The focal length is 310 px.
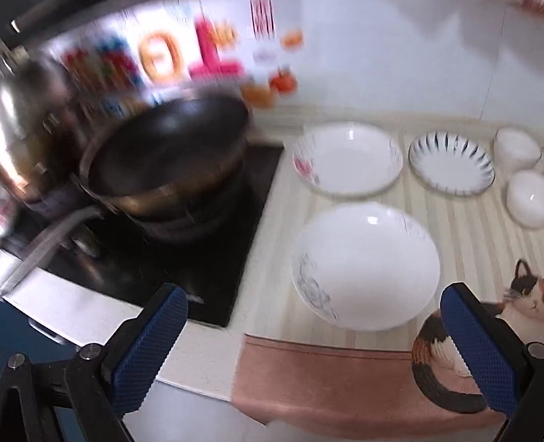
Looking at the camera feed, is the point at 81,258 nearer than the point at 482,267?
No

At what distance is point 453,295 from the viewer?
0.319 ft

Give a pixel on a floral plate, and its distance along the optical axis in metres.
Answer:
(348, 158), 0.573 metres

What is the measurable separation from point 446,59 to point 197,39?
1.645ft

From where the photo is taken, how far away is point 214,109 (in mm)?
520

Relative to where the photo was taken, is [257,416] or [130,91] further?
[130,91]

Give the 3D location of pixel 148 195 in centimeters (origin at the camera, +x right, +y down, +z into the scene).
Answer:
(-16.1, -3.0, 37.7)

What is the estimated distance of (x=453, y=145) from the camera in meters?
0.539

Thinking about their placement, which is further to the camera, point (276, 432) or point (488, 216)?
point (276, 432)

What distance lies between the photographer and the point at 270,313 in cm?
40.1

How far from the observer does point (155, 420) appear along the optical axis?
95.6 cm

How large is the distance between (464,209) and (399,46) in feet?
1.065

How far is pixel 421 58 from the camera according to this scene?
0.472 metres

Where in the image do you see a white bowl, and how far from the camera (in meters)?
(517, 148), 0.470 meters

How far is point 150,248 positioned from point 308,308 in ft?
0.922

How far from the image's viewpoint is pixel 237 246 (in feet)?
1.563

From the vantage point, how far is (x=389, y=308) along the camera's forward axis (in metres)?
0.375

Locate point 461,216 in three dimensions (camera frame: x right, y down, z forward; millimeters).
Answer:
(314, -2, 444)

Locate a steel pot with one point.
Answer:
[15, 135]

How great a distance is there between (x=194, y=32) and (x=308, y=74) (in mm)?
255

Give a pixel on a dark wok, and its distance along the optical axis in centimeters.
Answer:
(170,155), 54.5 centimeters
